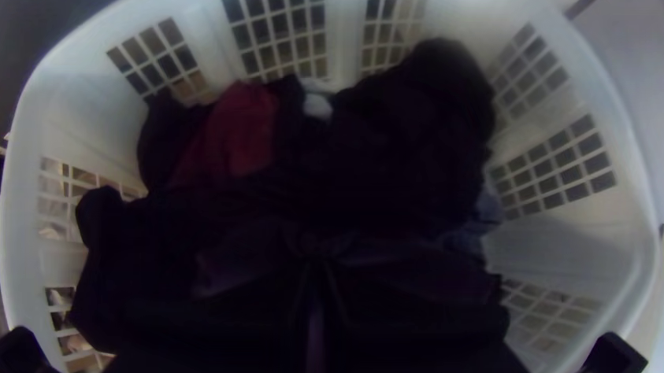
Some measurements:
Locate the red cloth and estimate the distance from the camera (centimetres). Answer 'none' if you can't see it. (244, 134), 25 centimetres
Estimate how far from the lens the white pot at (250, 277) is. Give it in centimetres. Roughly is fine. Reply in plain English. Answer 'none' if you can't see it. none
